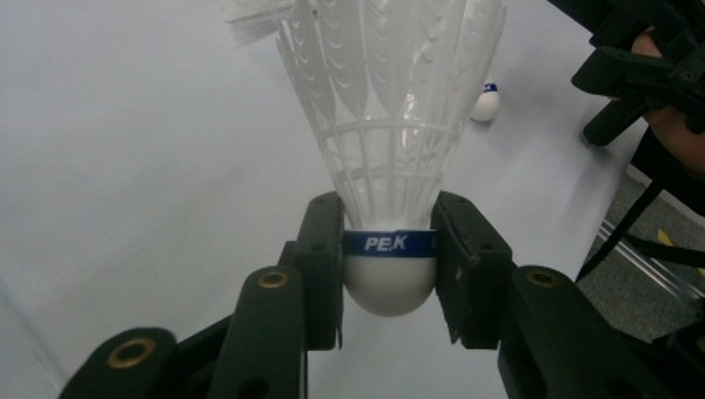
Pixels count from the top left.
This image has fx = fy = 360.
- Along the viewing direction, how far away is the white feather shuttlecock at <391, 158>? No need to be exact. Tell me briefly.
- The distance from the camera to the white feather shuttlecock at <391, 158> is 8 cm.
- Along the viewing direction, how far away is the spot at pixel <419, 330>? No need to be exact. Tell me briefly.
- The distance from the camera to the spot at pixel <419, 330> is 20 cm.
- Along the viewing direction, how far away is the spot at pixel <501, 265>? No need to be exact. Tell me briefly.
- The distance from the camera to the spot at pixel <501, 265> is 7 cm.
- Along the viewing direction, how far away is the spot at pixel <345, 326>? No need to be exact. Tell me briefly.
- The distance from the camera to the spot at pixel <345, 326> is 19 cm.
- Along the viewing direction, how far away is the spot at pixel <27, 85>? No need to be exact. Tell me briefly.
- The distance from the camera to the spot at pixel <27, 85> is 20 cm.
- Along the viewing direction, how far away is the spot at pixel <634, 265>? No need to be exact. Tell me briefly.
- The distance from the camera to the spot at pixel <634, 265> is 118 cm.
